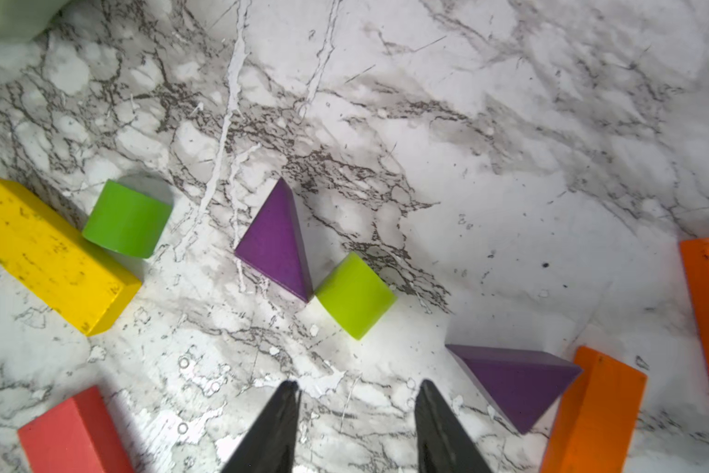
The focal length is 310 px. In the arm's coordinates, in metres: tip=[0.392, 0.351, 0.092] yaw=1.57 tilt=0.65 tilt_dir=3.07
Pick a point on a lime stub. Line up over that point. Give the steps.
Lime stub: at (355, 295)
Spot straight below the gripper: (353, 353)
Offset right in the image ≈ 0.000 m
Offset up in the image ≈ 0.030 m
Image right, in the arm's axes = (cos(yaw), sin(yaw)) = (cos(1.57), sin(1.57)) = (0.001, 1.000)
Image up, in the arm's axes = (-sin(yaw), cos(yaw)) = (-1.000, 0.001)
Move = offset right · image right + offset up · image up = 0.000 · (0.001, 1.000) + 0.030 · (-1.000, 0.001) = (-0.030, 0.000) m
New position = tip + move = (0.392, 0.351) + (-0.030, 0.000) = (0.362, 0.351) m
Length of the move = √((-0.030)² + 0.000²) = 0.030 m
Lined up already (within 0.02 m)? 0.030 ≥ 0.02, so no
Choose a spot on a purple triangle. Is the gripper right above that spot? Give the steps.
Purple triangle: at (516, 384)
Spot straight below the gripper: (353, 353)
Offset right in the image ≈ 0.075 m
Offset up in the image ≈ -0.008 m
Image right, in the arm's axes = (cos(yaw), sin(yaw)) = (cos(1.57), sin(1.57)) = (0.001, 1.000)
Image up, in the arm's axes = (-sin(yaw), cos(yaw)) = (-1.000, 0.001)
Move = offset right · image right + offset up · image up = 0.075 · (0.001, 1.000) + (-0.008) · (-1.000, 0.001) = (0.008, 0.075) m
New position = tip + move = (0.392, 0.351) + (0.008, 0.075) = (0.400, 0.426) m
Length of the move = √(0.008² + 0.075²) = 0.075 m
Lined up (within 0.02 m)? 0.075 ≥ 0.02, so no
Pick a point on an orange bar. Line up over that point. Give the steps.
Orange bar: at (588, 432)
Spot straight below the gripper: (353, 353)
Offset right in the image ≈ 0.119 m
Offset up in the image ≈ -0.033 m
Image right, in the arm's axes = (cos(yaw), sin(yaw)) = (cos(1.57), sin(1.57)) = (0.001, 1.000)
Image up, in the arm's axes = (-sin(yaw), cos(yaw)) = (-1.000, 0.001)
Move = offset right · image right + offset up · image up = 0.119 · (0.001, 1.000) + (-0.033) · (-1.000, 0.001) = (0.033, 0.119) m
New position = tip + move = (0.392, 0.351) + (0.033, 0.119) = (0.425, 0.470) m
Length of the move = √(0.033² + 0.119²) = 0.123 m
Lined up already (within 0.02 m)? 0.123 ≥ 0.02, so no
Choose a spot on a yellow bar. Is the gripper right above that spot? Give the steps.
Yellow bar: at (45, 254)
Spot straight below the gripper: (353, 353)
Offset right in the image ≈ -0.155 m
Offset up in the image ≈ 0.047 m
Image right, in the arm's axes = (cos(yaw), sin(yaw)) = (cos(1.57), sin(1.57)) = (0.001, 1.000)
Image up, in the arm's axes = (-sin(yaw), cos(yaw)) = (-1.000, 0.001)
Move = offset right · image right + offset up · image up = -0.155 · (0.001, 1.000) + 0.047 · (-1.000, 0.001) = (-0.047, -0.155) m
New position = tip + move = (0.392, 0.351) + (-0.047, -0.155) = (0.345, 0.196) m
Length of the move = √((-0.047)² + (-0.155)²) = 0.162 m
Lined up (within 0.02 m)? 0.162 ≥ 0.02, so no
